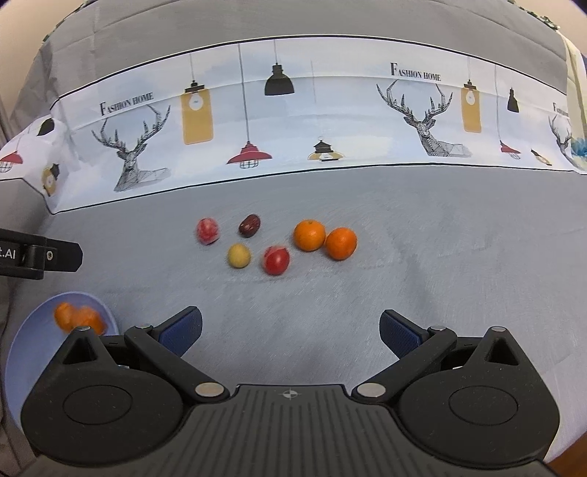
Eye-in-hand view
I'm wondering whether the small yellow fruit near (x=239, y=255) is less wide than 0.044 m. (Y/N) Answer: Y
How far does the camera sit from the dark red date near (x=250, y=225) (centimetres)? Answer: about 34.0 cm
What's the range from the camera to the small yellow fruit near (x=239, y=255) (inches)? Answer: about 12.0 in
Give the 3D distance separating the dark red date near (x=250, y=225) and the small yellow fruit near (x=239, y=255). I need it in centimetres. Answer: about 5.1 cm
